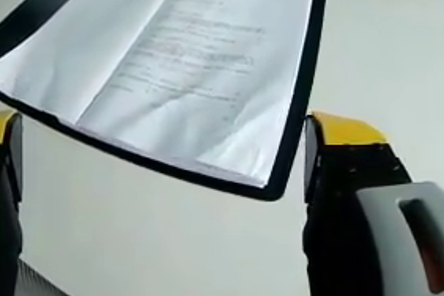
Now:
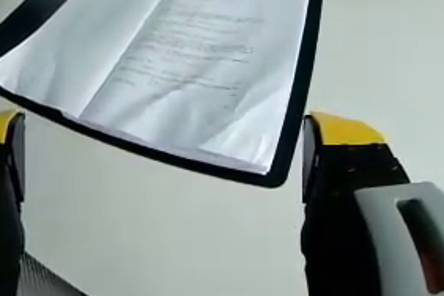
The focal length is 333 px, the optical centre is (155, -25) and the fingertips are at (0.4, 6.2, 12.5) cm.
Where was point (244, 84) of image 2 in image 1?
[244, 95]
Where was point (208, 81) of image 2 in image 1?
[207, 91]
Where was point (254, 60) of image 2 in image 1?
[254, 71]
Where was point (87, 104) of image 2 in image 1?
[84, 111]
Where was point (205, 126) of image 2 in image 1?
[203, 138]
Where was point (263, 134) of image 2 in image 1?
[261, 147]
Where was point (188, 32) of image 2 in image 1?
[188, 39]
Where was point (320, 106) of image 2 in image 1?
[321, 107]
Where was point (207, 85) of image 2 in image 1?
[205, 95]
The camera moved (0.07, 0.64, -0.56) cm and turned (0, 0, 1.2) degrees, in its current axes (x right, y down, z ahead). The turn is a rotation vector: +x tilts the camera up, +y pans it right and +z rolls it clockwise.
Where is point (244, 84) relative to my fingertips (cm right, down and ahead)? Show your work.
Same point in image 1: (244, 95)
Lens distortion: too large to triangulate
Depth ≈ 27.3 cm
Right of the camera ≈ 7.8 cm
Down from the camera ≈ 9.6 cm
Offset = (right, down, depth) − fingertips = (7.8, 9.6, 27.3) − (0.4, 6.2, 12.5) = (7.4, 3.4, 14.8) cm
Would closing now pinch that exact spot? no
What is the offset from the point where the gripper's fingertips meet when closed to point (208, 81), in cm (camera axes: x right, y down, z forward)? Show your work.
Same point in image 1: (207, 91)
Lens distortion: small
Corrected for the turn = (207, 91) rotated by (0, 0, -1.2) degrees = (209, 90)
Disparity in y = 90 − 81 = 9 px, too small to triangulate
Depth ≈ 29.1 cm
Right of the camera ≈ 4.8 cm
Down from the camera ≈ 9.7 cm
Offset = (right, down, depth) − fingertips = (4.8, 9.7, 29.1) − (0.4, 6.2, 12.5) = (4.4, 3.5, 16.6) cm
Would closing now pinch that exact spot? no
